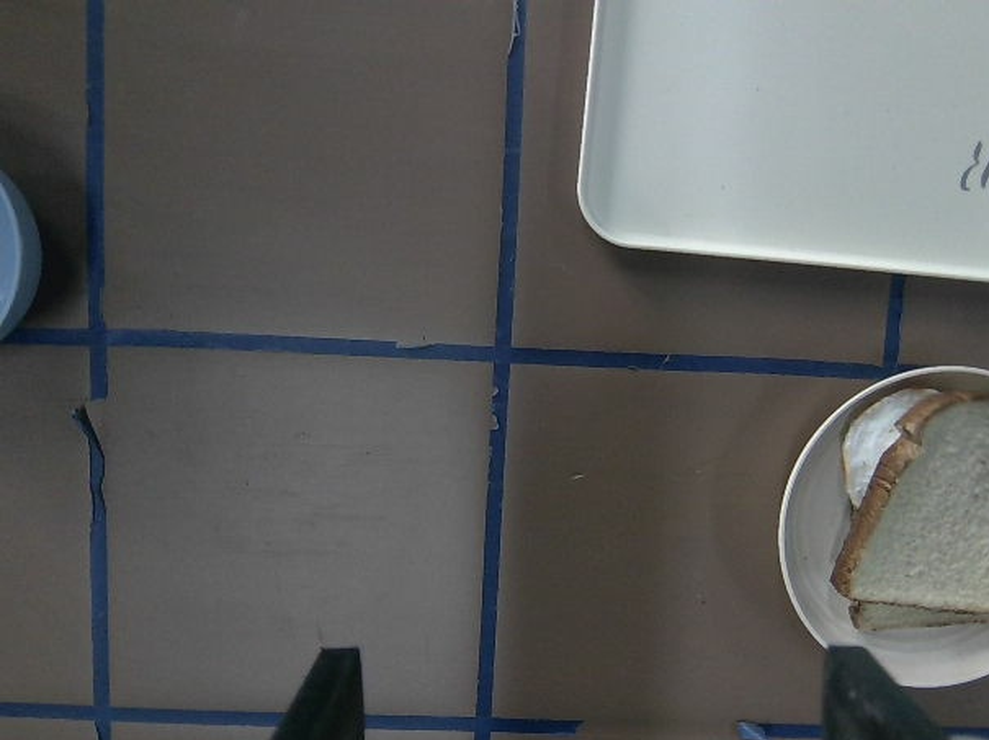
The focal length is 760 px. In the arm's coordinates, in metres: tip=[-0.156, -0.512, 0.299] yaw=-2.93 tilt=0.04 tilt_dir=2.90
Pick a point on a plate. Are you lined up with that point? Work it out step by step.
Plate: at (950, 654)
Going straight down, the gripper lands at: (530, 426)
Gap right in the picture ≈ 0.267 m
Gap up in the picture ≈ -0.151 m
Picture right, in the arm's axes = (cos(yaw), sin(yaw)) = (cos(-2.93), sin(-2.93)) = (-0.978, -0.210)
Picture up, in the arm's axes = (-sin(yaw), cos(yaw)) = (0.210, -0.978)
Move = gap right · picture right + gap up · picture up = 0.267 · (-0.978, -0.210) + (-0.151) · (0.210, -0.978) = (-0.293, 0.092) m
Goal = tip + move = (-0.156, -0.512) + (-0.293, 0.092) = (-0.449, -0.420) m
Distance to move = √((-0.293)² + 0.092²) = 0.307 m
Lined up (within 0.02 m)? 0.307 ≥ 0.02, so no
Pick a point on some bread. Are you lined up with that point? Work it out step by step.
Bread: at (953, 494)
Going straight down, the gripper lands at: (530, 426)
Gap right in the picture ≈ 0.255 m
Gap up in the picture ≈ -0.041 m
Picture right, in the arm's axes = (cos(yaw), sin(yaw)) = (cos(-2.93), sin(-2.93)) = (-0.978, -0.210)
Picture up, in the arm's axes = (-sin(yaw), cos(yaw)) = (0.210, -0.978)
Move = gap right · picture right + gap up · picture up = 0.255 · (-0.978, -0.210) + (-0.041) · (0.210, -0.978) = (-0.258, -0.013) m
Goal = tip + move = (-0.156, -0.512) + (-0.258, -0.013) = (-0.414, -0.525) m
Distance to move = √((-0.258)² + (-0.013)²) = 0.258 m
Lined up (within 0.02 m)? 0.258 ≥ 0.02, so no
